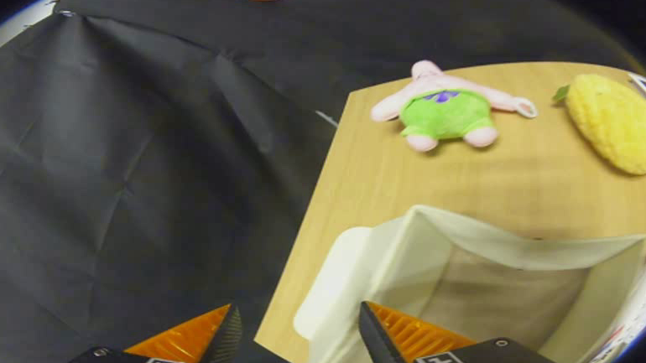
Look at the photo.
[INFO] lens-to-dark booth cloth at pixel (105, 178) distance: 0.539 m
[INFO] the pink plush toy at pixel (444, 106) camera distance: 0.322 m
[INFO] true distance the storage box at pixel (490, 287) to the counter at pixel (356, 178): 0.308 m
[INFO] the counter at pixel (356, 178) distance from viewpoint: 0.486 m
